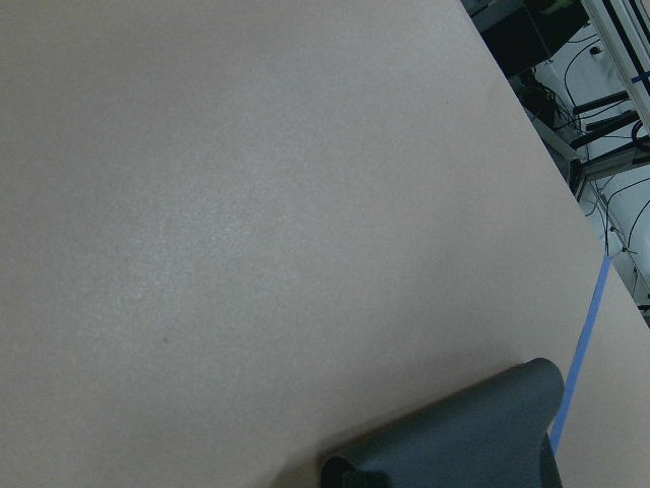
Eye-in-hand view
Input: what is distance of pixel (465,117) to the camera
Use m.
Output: It's roughly 0.304 m from the lens.
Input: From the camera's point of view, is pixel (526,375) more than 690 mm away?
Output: Nope.
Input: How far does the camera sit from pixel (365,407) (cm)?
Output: About 21.1 cm.
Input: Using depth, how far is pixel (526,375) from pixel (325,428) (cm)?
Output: Roughly 14.3 cm in a straight line.
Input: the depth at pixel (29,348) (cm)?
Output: Close to 14.0 cm.
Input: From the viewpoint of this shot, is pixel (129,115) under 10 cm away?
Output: Nope.
